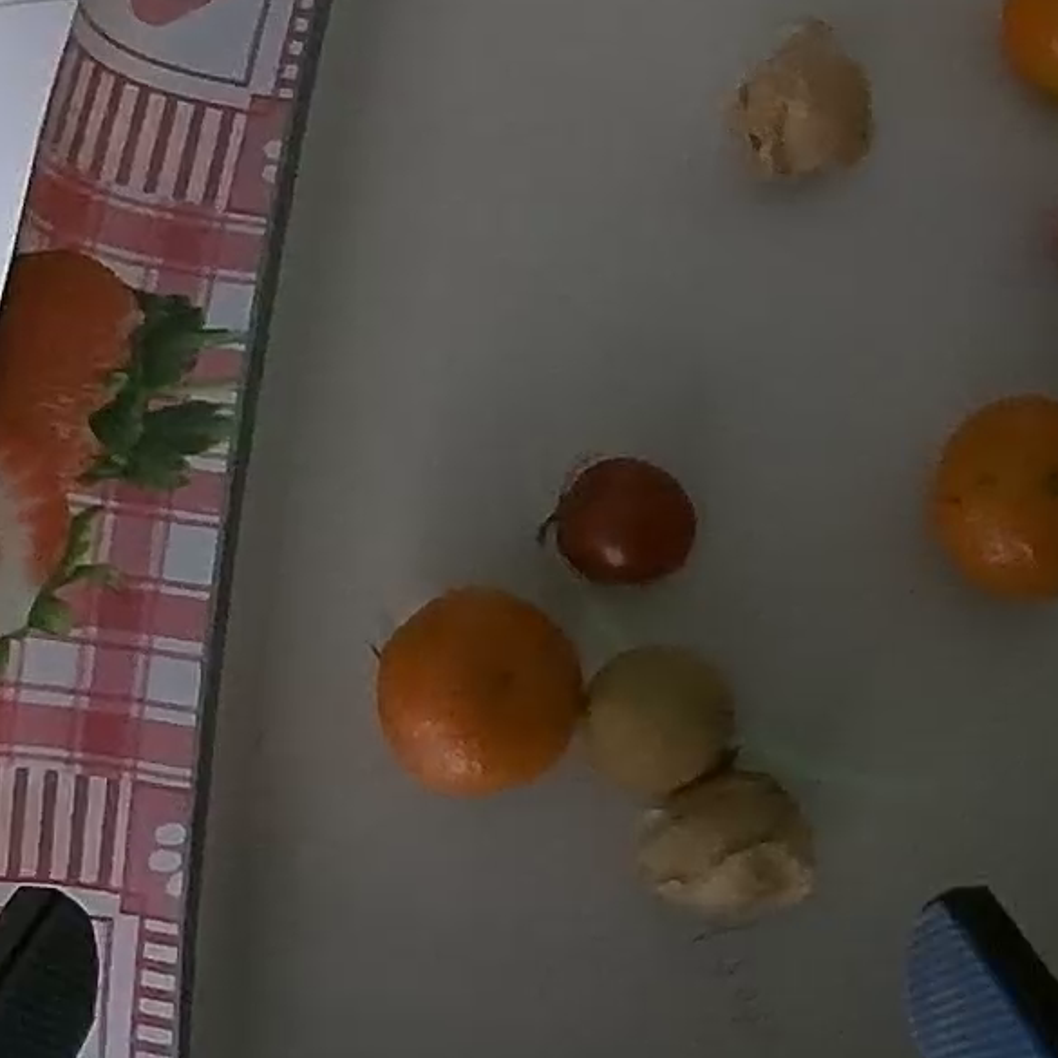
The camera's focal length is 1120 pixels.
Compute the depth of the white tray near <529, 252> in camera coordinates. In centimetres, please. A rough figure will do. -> 22
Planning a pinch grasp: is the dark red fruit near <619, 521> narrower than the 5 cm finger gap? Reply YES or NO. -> YES.
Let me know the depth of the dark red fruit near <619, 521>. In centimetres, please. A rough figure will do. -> 19
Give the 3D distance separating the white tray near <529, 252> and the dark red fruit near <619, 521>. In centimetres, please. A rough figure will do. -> 6
